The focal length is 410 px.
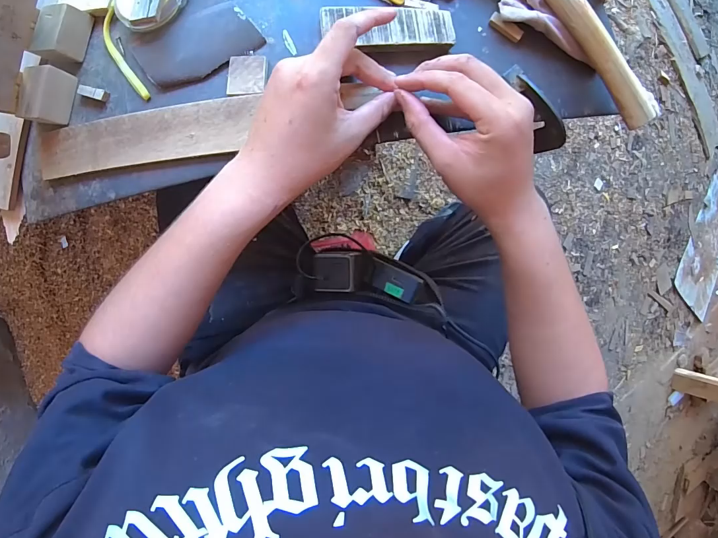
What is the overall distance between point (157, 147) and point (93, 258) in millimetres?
872

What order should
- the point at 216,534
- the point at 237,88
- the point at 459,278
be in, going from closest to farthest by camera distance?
the point at 216,534, the point at 237,88, the point at 459,278

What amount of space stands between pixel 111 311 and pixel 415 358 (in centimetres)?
26.1

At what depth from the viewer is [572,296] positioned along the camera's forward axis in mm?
316

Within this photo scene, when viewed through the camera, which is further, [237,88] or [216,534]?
[237,88]

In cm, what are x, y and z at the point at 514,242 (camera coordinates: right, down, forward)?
(12.0, -1.9, 29.8)

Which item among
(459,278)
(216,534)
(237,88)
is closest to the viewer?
(216,534)

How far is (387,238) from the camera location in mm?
1091

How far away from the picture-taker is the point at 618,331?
1.294 meters

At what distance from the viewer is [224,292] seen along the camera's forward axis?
0.480 meters

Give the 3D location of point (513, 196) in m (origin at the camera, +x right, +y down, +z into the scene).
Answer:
(0.112, -0.050, 0.274)

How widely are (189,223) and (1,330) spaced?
120.1cm

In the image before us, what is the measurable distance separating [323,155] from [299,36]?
5.21 inches

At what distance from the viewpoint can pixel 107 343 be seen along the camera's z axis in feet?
0.895

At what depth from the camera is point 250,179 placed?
261 millimetres

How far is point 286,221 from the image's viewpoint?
0.523m

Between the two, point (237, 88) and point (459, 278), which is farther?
point (459, 278)

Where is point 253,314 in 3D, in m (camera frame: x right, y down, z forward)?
(-0.126, 0.056, 0.476)

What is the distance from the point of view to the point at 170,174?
1.046 ft

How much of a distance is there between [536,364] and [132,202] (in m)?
0.984

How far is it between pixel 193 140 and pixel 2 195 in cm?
22.9

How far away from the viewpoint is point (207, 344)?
471 millimetres
